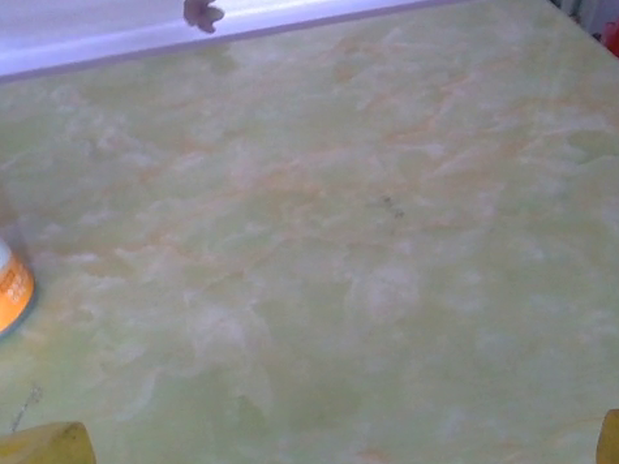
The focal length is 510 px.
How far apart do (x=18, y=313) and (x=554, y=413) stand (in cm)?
23.5

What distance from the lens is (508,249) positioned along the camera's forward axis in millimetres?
237

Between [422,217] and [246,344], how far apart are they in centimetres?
11.0

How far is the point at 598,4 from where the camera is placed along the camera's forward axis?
1.367 feet

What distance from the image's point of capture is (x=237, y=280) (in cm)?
24.5

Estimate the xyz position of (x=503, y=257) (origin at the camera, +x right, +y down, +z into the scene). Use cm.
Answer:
(9.1, 1.2, 23.4)

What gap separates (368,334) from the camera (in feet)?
0.71

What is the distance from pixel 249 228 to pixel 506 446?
0.519 feet

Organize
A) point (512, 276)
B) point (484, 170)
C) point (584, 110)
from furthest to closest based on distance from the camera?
point (584, 110)
point (484, 170)
point (512, 276)

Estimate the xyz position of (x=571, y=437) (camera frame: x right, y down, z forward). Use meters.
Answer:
(0.094, 0.074, 0.175)

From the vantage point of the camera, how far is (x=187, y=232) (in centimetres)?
27.2

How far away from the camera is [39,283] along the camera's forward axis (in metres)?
0.26

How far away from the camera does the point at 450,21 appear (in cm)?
40.4

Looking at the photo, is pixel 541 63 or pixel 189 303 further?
pixel 541 63

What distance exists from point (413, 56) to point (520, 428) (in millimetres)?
278

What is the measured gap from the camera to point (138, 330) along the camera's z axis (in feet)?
0.76

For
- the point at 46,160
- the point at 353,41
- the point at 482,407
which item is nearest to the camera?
the point at 482,407

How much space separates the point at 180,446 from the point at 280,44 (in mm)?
316

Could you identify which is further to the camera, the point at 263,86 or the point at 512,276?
the point at 263,86

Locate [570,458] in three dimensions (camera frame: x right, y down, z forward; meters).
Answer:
(0.091, 0.079, 0.170)

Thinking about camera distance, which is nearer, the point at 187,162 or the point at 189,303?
the point at 189,303

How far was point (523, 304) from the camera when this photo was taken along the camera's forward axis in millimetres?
215

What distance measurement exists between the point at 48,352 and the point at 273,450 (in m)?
0.12
